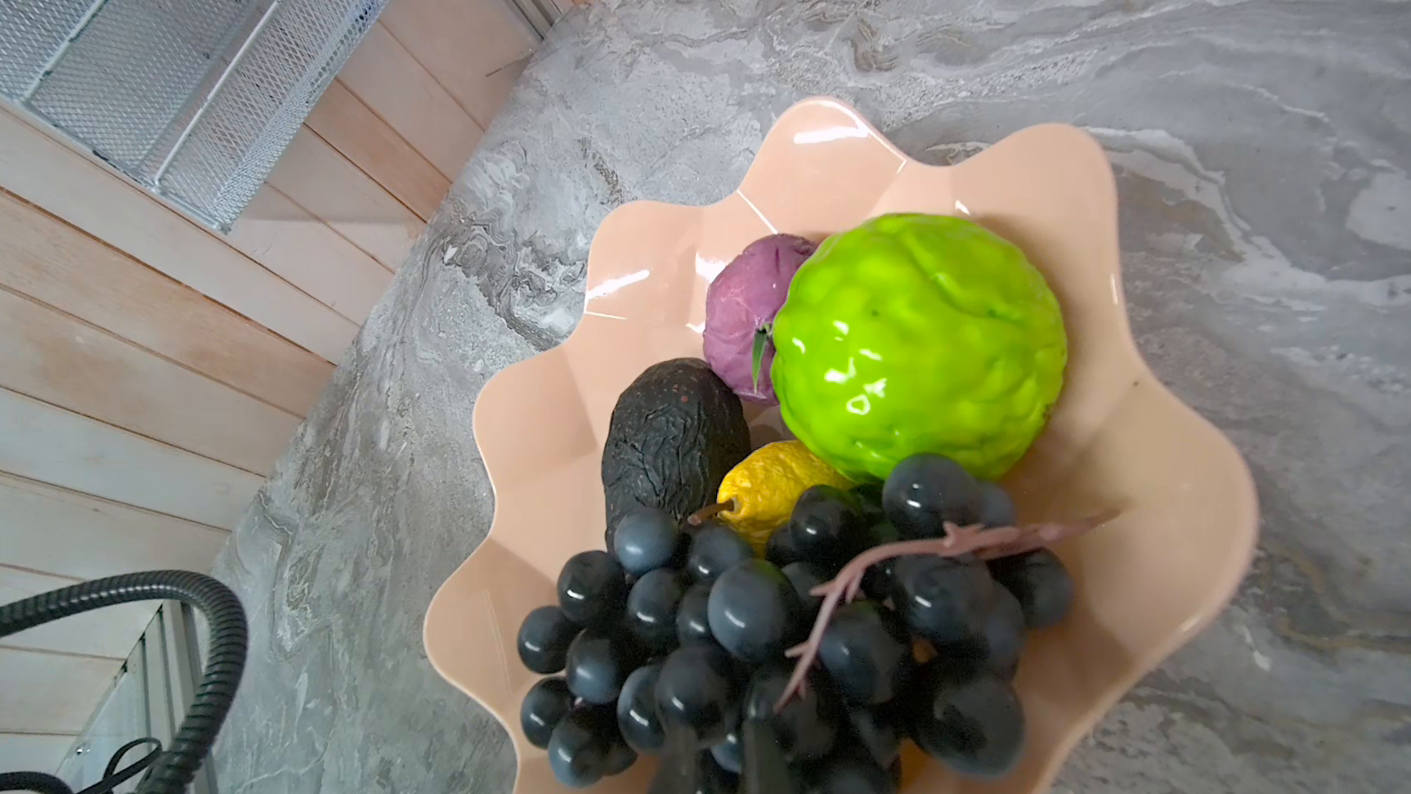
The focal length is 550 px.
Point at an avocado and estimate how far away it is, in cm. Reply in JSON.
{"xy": [671, 436], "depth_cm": 19.3}
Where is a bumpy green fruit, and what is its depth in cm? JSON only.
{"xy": [916, 341], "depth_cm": 12.4}
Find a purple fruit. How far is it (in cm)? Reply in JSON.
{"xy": [739, 316], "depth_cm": 18.8}
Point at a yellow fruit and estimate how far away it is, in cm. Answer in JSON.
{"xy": [774, 478], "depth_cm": 16.3}
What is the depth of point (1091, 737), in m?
0.147
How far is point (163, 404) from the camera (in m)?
0.537
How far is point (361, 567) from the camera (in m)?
0.384
